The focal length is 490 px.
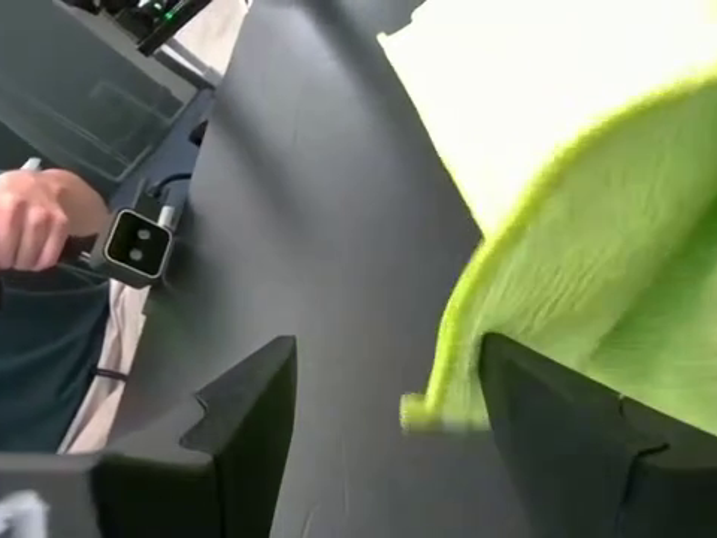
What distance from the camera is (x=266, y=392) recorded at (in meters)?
0.077

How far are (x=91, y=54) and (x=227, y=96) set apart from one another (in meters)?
1.220

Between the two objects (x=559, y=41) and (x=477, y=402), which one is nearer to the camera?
(x=477, y=402)

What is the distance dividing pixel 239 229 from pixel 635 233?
9.73 inches

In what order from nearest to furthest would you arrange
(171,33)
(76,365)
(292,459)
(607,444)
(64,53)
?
(607,444)
(292,459)
(171,33)
(76,365)
(64,53)

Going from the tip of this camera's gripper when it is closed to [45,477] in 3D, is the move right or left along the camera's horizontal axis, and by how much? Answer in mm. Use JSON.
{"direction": "left", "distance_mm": 29}

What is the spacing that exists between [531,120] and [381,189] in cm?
7.7

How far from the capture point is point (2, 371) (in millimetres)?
720

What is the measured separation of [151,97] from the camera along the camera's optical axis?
4.866 feet

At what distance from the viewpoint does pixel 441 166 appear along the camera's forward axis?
0.228m

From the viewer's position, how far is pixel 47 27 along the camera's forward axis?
4.182 ft

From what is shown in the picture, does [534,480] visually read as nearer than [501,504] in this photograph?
Yes

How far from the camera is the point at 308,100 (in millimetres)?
335

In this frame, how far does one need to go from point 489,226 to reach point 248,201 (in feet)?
0.607

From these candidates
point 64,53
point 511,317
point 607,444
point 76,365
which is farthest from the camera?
point 64,53

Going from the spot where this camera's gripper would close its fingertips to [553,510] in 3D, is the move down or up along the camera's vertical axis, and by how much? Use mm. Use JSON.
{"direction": "down", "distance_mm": 19}

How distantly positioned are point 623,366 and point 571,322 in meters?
0.026

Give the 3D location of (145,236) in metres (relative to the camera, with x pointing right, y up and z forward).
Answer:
(-0.157, 0.023, 0.349)

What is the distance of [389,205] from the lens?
0.238m

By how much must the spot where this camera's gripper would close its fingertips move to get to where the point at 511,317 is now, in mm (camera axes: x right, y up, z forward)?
(29, 9, 3)

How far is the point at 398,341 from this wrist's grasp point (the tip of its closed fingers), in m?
0.090

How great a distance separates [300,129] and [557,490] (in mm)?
288

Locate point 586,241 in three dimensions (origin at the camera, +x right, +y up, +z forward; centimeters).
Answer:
(5.2, 0.6, 11.2)

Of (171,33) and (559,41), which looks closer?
(559,41)

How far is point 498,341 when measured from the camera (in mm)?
102

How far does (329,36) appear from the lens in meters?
0.359

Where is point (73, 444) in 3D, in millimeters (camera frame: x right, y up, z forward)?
(-445, -274, 730)
